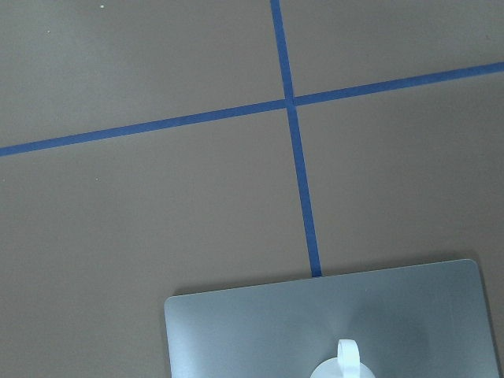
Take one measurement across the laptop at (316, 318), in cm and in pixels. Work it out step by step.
Physical span ≈ 31.0 cm
Edges: (165, 318), (488, 318)
Span in pixels = 488 - 165 = 323 px
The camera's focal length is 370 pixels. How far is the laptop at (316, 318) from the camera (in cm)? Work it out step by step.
Distance = focal length * physical span / span in pixels = 370 * 31.0 / 323 = 35.5 cm
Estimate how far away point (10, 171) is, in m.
0.418
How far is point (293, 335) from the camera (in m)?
0.357
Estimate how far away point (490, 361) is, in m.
0.333
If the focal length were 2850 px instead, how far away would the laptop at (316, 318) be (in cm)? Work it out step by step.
Distance = focal length * physical span / span in pixels = 2850 * 31.0 / 323 = 273.5 cm
